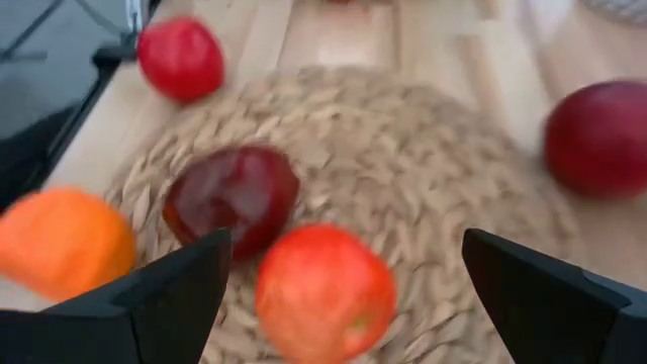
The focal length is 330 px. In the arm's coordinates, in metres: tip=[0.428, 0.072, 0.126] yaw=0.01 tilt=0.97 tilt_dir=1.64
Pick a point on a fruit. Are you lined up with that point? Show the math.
Fruit: at (327, 283)
Going straight down, the gripper lands at: (354, 288)
Gap right in the picture ≈ -0.013 m
Gap up in the picture ≈ 0.001 m
Picture right, in the arm's axes = (cos(yaw), sin(yaw)) = (cos(0.01), sin(0.01)) = (1.000, 0.010)
Picture up, in the arm's axes = (-sin(yaw), cos(yaw)) = (-0.010, 1.000)
Move = gap right × picture right + gap up × picture up = -0.013 × (1.000, 0.010) + 0.001 × (-0.010, 1.000) = (-0.013, 0.001) m
Goal = tip + move = (0.428, 0.072) + (-0.013, 0.001) = (0.415, 0.073) m
Distance to move = √((-0.013)² + 0.001²) = 0.013 m
Lined up (within 0.02 m)? 0.013 < 0.02, so yes
